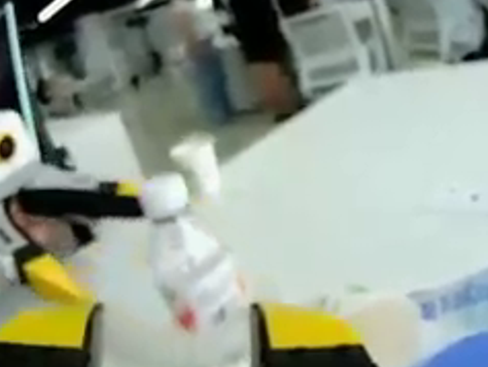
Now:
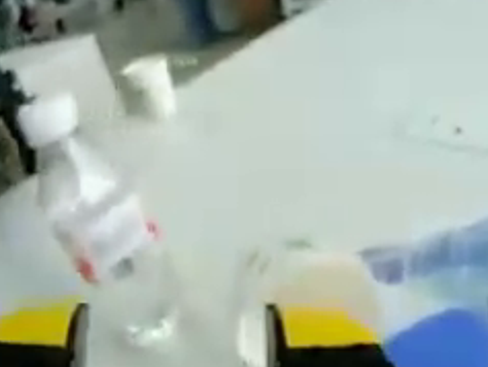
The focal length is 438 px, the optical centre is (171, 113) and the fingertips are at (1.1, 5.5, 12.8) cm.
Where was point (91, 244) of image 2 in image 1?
[197, 297]
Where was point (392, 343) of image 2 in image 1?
[432, 362]
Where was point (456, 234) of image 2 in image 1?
[476, 276]
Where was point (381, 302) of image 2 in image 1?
[420, 334]
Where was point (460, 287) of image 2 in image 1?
[481, 317]
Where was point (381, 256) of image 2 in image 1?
[421, 298]
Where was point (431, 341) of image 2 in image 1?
[462, 358]
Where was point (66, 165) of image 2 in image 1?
[174, 230]
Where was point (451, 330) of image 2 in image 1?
[475, 351]
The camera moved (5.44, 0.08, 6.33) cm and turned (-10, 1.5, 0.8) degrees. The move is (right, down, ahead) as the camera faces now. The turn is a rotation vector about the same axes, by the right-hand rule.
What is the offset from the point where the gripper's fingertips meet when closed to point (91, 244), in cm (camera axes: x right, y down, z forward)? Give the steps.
Same point in image 1: (197, 297)
Lens distortion: large, but it mostly cancels out here
Corrected for the turn = (197, 297) rotated by (10, -1.5, -0.8) degrees = (186, 212)
Parallax in x = 186 - 91 = 95 px
Pixels from centre = 186 - 171 = 15 px
Depth = (focal length * move right - pixels from centre * move ahead) / parallax = (438 * 5.44 - 15 * 6.33) / 95 = (2382.72 - 94.95) / 95 = 2287.77 / 95 = 24.1 cm
Right of the camera: about -4.6 cm
Down from the camera: about 7.5 cm
From the fingertips = (right, down, depth) - fingertips = (-4.6, 7.5, 24.1) - (1.1, 5.5, 12.8) = (-5.7, 2.0, 11.3) cm
Between the fingers? no
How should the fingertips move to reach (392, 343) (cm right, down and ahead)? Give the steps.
Same point in image 1: (432, 362)
Lens distortion: too large to triangulate
Depth: about 18.9 cm
Right of the camera: about 11.8 cm
Down from the camera: about 12.3 cm
From the fingertips = (right, down, depth) - fingertips = (11.8, 12.3, 18.9) - (1.1, 5.5, 12.8) = (10.7, 6.8, 6.1) cm
Between the fingers? no
